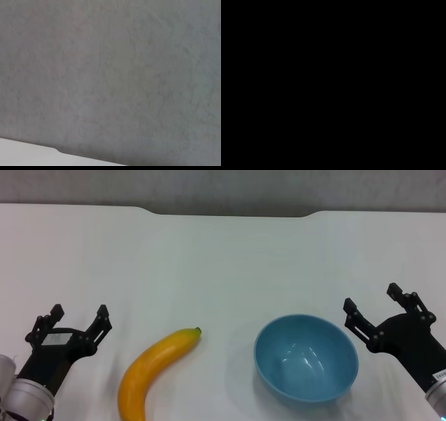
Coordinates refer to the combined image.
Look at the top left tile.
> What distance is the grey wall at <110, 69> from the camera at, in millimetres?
587
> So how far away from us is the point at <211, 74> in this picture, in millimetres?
502
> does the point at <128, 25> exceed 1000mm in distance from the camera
No.
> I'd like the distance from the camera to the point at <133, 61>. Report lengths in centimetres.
56.2
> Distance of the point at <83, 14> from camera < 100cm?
Yes.
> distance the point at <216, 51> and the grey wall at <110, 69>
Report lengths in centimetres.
26.6
